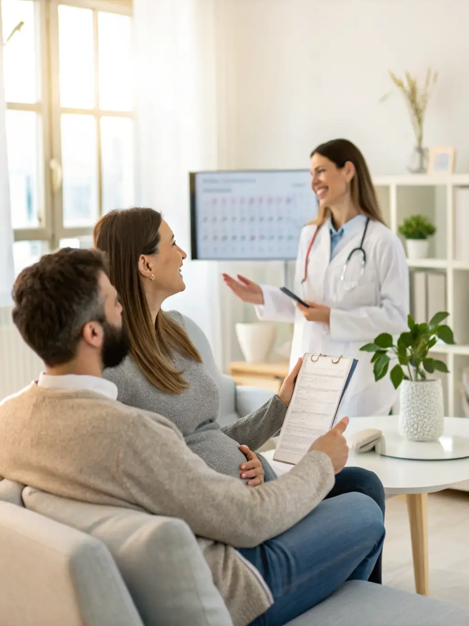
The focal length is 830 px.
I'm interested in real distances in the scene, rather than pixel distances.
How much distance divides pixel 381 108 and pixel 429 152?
425 mm

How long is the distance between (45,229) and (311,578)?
2922 mm

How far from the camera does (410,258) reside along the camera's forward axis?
149 inches

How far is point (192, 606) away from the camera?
50.1 inches

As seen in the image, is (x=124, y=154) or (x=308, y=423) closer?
(x=308, y=423)

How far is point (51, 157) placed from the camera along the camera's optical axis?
4.09 m

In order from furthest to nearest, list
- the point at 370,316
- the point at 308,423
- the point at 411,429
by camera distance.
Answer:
the point at 370,316
the point at 411,429
the point at 308,423

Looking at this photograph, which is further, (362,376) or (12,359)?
(12,359)

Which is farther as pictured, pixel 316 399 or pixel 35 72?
pixel 35 72

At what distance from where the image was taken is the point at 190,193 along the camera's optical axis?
4.02 meters

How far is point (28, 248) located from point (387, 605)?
2.95 m

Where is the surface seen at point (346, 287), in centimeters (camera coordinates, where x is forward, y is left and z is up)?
(307, -41, 9)

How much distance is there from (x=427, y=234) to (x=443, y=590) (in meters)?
1.67

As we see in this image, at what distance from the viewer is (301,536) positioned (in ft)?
5.02

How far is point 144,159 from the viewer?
4301 millimetres

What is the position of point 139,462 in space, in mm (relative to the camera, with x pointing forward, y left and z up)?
(1332, 152, -238)

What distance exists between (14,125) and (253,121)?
54.1 inches

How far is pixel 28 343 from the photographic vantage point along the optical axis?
4.74 ft

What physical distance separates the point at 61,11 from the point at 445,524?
297 centimetres

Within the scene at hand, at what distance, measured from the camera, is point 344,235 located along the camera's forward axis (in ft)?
10.3

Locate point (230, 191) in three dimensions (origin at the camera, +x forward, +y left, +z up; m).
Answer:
(4.00, 0.02, 0.58)

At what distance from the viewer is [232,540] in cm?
143

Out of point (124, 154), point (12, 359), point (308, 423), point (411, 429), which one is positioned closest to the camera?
point (308, 423)
